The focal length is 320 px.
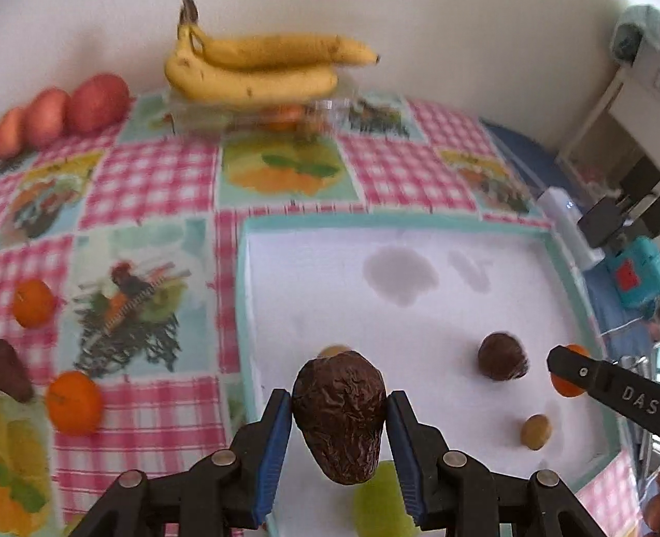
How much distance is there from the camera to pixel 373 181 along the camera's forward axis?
0.286 m

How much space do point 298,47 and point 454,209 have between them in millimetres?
224

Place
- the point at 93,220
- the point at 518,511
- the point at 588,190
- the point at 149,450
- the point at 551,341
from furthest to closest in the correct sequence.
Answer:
the point at 588,190 → the point at 551,341 → the point at 93,220 → the point at 149,450 → the point at 518,511

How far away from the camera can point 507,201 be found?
1.062ft

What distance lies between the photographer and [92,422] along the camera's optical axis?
0.126 metres

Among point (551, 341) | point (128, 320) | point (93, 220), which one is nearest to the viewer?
point (128, 320)

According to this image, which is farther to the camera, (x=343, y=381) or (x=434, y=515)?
(x=343, y=381)

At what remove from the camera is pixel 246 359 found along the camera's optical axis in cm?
15.4

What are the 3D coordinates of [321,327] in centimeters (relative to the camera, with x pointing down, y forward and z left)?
(3.7, 20.0, 0.5)

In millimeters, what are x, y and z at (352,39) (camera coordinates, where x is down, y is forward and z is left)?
(-243, 272, -22)

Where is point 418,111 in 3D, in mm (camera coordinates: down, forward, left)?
(-231, 410, -124)

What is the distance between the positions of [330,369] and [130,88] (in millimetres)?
456

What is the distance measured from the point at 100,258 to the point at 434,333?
0.842 feet

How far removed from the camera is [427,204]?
28.3 centimetres

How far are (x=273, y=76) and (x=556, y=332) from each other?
1.167 feet

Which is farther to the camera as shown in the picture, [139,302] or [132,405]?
[139,302]

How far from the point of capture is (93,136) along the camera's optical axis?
0.280 meters

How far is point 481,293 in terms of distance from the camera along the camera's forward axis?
0.797 feet

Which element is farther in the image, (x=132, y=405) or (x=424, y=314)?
(x=424, y=314)

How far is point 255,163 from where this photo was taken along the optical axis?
274 mm

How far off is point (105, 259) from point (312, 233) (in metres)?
0.159

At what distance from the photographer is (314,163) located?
28.8cm

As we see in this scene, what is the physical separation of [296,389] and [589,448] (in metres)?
0.287
